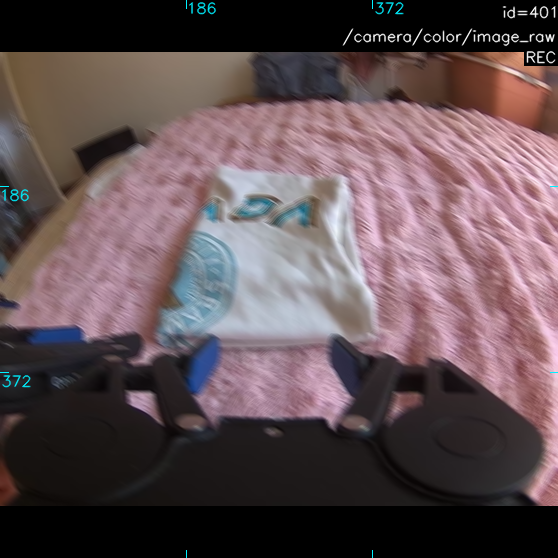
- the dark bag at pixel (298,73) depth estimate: 124.8 centimeters
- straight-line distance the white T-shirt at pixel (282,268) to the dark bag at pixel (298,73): 148.7 centimeters
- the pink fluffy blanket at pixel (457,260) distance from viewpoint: 31.2 centimeters
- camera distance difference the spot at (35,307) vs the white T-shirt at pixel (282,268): 6.7 centimeters
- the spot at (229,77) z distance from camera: 144.3 centimeters
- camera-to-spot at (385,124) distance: 63.5 centimeters
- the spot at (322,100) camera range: 135.5 centimeters
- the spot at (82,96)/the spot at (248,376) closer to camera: The spot at (248,376)
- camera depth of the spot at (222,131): 70.2 centimeters
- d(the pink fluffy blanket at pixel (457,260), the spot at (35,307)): 71.1 centimeters
